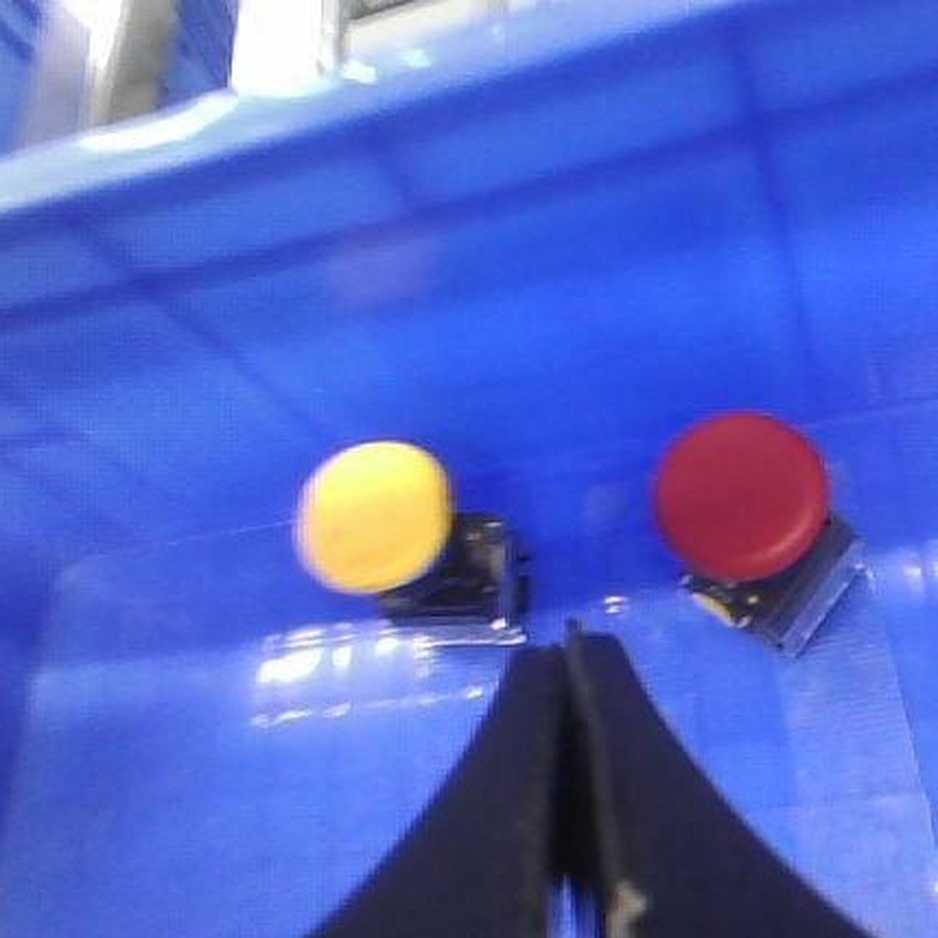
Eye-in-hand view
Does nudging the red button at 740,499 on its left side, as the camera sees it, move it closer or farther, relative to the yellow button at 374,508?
farther

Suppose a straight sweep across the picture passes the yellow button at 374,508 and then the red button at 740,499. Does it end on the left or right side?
right

